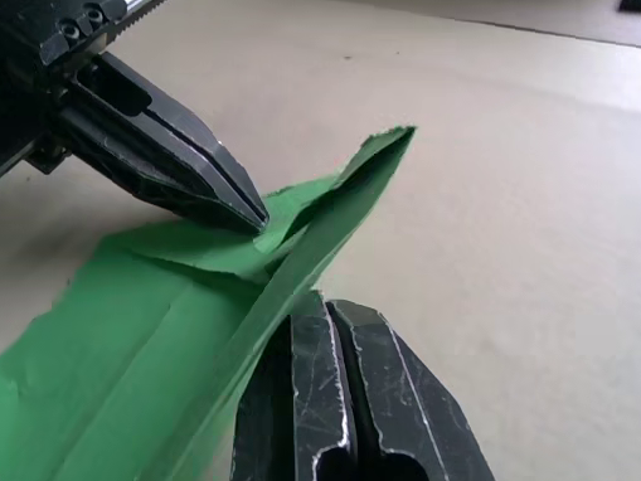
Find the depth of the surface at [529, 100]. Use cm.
19.9 cm from the camera.
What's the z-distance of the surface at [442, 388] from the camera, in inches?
That's 2.8 in.
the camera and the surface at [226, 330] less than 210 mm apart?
yes
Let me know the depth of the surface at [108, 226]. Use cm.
About 17.4 cm.
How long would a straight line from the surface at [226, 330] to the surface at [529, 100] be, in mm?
Roughly 149 mm in a straight line.
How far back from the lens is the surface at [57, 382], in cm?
I'd say 13.2 cm.
